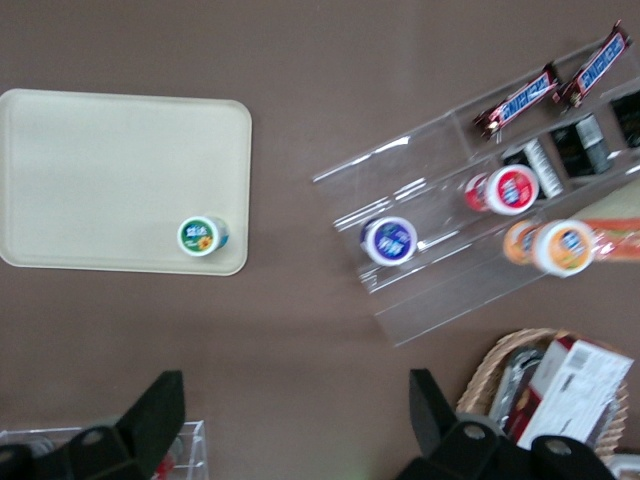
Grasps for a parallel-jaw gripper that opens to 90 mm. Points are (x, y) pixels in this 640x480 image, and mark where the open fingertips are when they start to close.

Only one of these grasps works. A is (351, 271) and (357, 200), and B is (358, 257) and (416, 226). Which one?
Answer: B

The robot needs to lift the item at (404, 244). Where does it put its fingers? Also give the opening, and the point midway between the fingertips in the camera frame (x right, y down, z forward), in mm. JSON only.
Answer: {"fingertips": [[376, 269], [397, 209]], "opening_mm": 76, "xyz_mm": [75, -1, 467]}

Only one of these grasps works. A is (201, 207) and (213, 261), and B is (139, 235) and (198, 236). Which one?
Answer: A

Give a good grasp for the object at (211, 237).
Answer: [[199, 209], [209, 260]]

